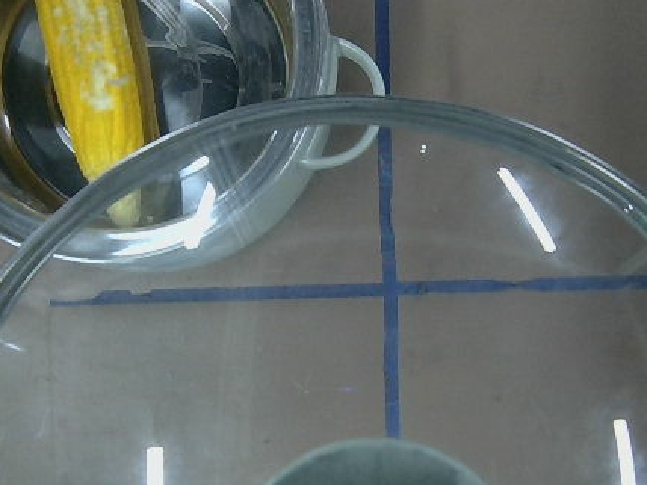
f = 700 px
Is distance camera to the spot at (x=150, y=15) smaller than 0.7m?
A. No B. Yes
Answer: B.
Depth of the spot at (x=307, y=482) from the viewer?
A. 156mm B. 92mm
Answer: A.
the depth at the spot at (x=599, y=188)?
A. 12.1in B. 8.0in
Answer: B.
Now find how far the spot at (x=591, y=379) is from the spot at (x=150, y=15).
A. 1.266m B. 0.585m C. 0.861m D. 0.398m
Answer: D.
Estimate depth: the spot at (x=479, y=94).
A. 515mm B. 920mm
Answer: A.
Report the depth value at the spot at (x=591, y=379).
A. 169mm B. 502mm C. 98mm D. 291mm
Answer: B.
